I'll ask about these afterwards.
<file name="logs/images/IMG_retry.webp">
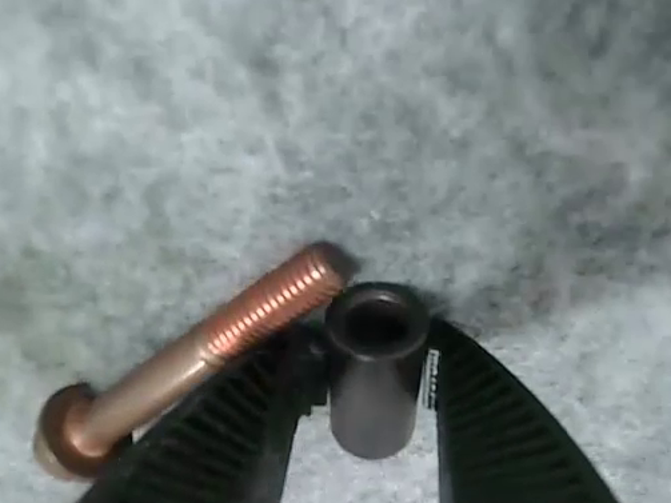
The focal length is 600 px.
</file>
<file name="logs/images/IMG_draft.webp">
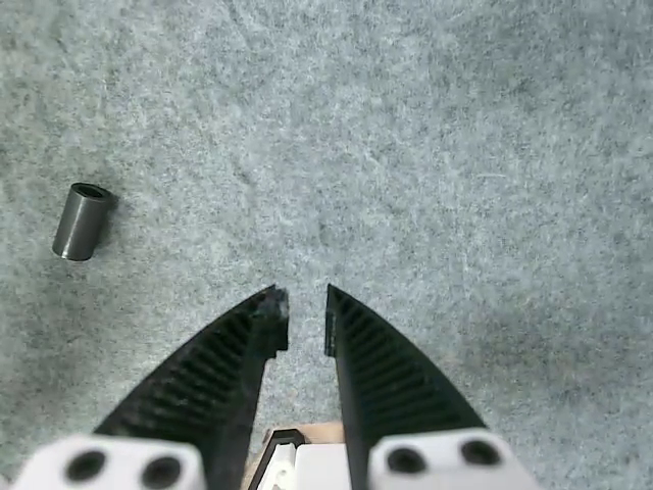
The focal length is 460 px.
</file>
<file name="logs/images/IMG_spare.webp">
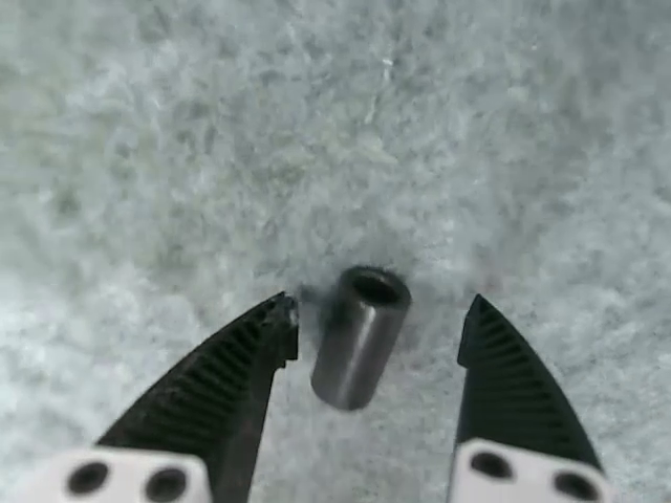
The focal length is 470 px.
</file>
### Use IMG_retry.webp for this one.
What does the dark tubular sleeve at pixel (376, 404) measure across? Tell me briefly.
Maybe 1.5 centimetres.

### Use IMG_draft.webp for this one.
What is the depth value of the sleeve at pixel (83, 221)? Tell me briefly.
21.5 centimetres, roughly.

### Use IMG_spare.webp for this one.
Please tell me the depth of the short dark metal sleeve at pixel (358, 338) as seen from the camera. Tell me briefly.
Around 11.2 centimetres.

